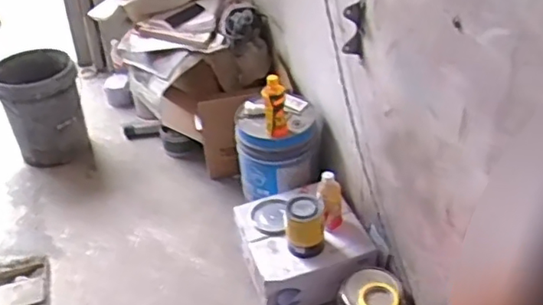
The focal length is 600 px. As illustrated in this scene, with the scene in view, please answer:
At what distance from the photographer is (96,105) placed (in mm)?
2702

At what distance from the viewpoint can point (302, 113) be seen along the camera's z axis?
1.88 meters

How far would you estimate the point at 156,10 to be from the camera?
241.5 centimetres

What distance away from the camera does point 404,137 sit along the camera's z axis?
56.16 inches

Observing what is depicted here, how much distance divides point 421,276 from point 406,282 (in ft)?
0.39

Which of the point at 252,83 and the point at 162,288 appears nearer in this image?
the point at 162,288

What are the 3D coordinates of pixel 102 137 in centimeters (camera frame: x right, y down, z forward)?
(-70.3, -6.2, 248.0)

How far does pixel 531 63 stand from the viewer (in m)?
0.92

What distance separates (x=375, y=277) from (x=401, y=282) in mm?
68

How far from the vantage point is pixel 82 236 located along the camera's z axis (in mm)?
2004

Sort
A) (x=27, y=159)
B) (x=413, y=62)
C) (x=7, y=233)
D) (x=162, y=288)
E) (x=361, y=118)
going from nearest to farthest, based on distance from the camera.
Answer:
(x=413, y=62) → (x=361, y=118) → (x=162, y=288) → (x=7, y=233) → (x=27, y=159)

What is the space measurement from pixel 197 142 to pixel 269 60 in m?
0.46

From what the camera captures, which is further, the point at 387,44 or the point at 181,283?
the point at 181,283

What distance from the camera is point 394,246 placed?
1.57 metres

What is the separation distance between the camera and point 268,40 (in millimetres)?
2320

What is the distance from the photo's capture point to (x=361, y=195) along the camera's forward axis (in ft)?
5.62

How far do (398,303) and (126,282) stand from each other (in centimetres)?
81.6

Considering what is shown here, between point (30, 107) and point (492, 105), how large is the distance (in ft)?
5.52

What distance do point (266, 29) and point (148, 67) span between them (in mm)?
473

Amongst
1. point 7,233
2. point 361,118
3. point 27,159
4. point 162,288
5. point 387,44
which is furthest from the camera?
point 27,159

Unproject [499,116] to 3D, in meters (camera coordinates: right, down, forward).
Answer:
(0.401, -0.062, 1.047)

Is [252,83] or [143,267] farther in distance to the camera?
[252,83]

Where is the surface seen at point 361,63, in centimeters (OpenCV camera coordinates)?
(23.0, -22.5, 151.6)
